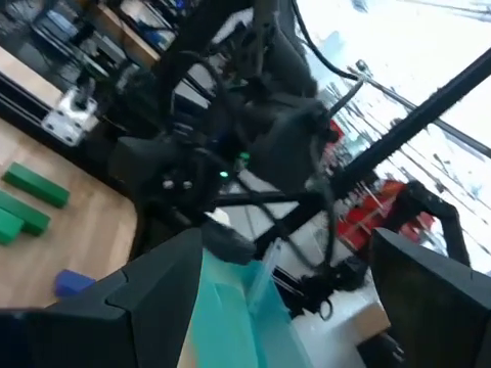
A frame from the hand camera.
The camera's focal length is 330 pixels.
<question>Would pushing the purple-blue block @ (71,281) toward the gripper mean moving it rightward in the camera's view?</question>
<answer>Yes</answer>
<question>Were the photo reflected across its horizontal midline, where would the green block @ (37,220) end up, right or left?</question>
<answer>Left</answer>
